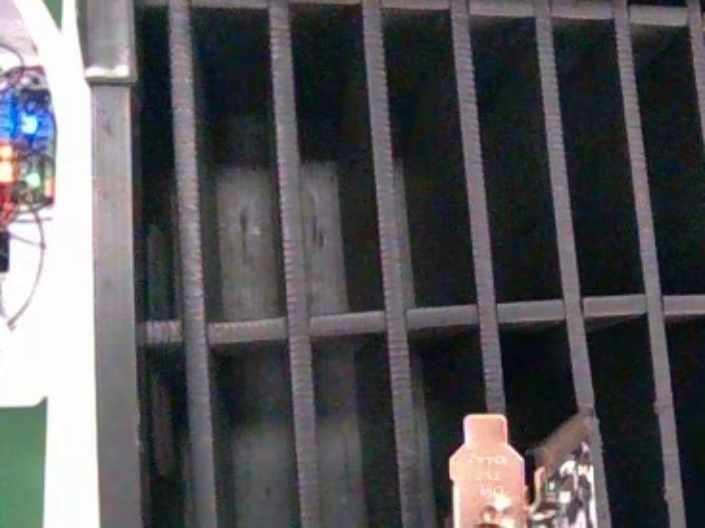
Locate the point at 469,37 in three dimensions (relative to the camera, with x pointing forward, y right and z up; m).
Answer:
(0.352, 0.054, 0.104)

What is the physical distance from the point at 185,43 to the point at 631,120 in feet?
0.668

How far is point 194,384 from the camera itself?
306mm

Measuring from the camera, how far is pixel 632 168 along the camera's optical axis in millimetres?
348

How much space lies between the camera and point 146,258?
0.316 metres

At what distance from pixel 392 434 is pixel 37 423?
2.814 feet

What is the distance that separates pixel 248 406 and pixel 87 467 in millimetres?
88

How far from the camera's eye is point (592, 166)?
38.7cm

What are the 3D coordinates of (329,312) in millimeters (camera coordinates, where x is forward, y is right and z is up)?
(447, -13, -29)

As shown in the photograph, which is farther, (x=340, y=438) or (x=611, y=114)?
(x=340, y=438)

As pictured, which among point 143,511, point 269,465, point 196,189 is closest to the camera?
point 143,511

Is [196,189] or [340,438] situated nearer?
[196,189]

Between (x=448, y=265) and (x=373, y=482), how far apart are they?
120 millimetres

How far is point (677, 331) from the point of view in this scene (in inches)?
14.65

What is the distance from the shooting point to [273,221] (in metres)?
0.446

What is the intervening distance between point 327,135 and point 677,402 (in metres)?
0.248

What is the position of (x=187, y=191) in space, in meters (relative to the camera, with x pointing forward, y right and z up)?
(0.323, -0.067, 0.029)

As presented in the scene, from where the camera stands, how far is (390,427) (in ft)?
1.049

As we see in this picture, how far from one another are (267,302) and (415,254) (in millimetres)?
90

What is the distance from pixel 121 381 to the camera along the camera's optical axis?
280 millimetres

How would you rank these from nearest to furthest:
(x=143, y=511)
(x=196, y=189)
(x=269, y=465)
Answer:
(x=143, y=511), (x=196, y=189), (x=269, y=465)

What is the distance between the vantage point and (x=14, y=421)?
104.0 cm

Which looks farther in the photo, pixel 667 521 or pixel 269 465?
pixel 269 465
